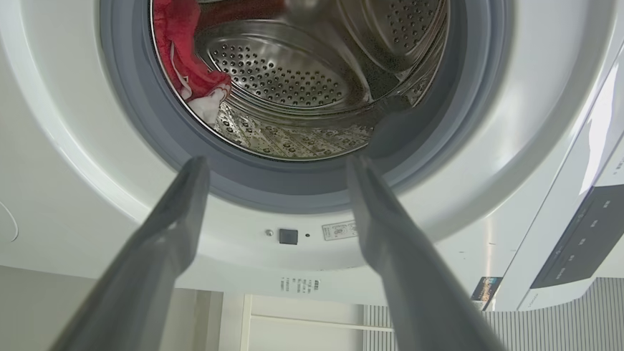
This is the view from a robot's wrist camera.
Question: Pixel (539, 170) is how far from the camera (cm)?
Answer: 34.1

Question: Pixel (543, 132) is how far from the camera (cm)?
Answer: 32.5

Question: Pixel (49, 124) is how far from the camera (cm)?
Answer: 32.5

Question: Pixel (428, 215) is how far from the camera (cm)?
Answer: 39.5

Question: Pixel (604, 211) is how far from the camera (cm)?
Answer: 38.2

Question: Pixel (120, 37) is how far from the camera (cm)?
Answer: 29.0

